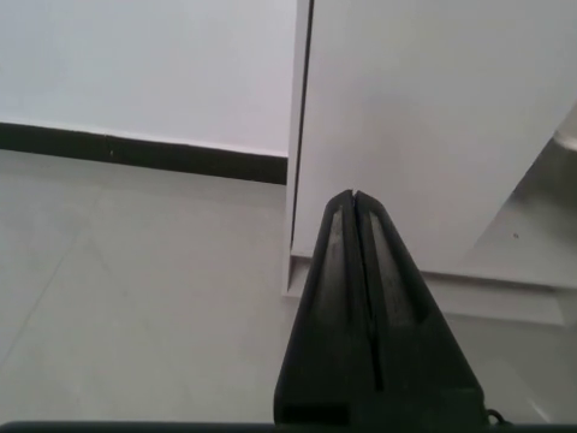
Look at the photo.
How far away from the viewer does the point at <457, 302> sit? Measure in mm. Answer: 544 mm
please estimate depth for the point at <85, 101>
Measure in mm. Answer: 600 mm
What's the depth of the point at <209, 372> in this frame? Measure in mm. Answer: 490 mm
How far away from the viewer does the point at <433, 211> sit? Measure in mm. Answer: 377 mm
